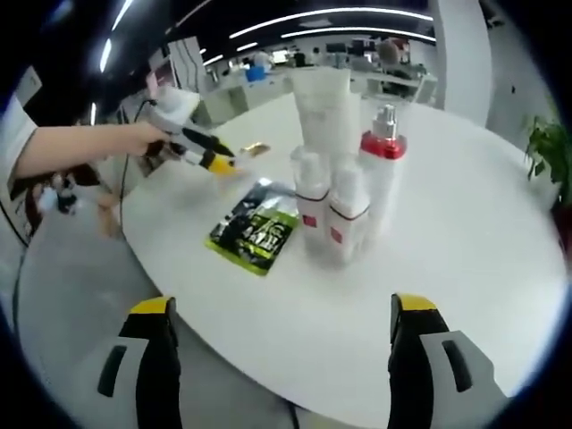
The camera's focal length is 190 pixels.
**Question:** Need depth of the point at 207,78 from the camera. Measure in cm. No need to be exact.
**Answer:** 293

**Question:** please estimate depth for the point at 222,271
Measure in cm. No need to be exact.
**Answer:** 23

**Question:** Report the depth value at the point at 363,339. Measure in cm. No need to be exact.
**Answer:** 14

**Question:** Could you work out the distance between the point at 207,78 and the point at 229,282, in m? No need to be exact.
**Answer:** 4.26

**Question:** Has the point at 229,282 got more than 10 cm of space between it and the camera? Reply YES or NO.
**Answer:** YES

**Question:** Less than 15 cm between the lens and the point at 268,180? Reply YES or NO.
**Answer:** NO

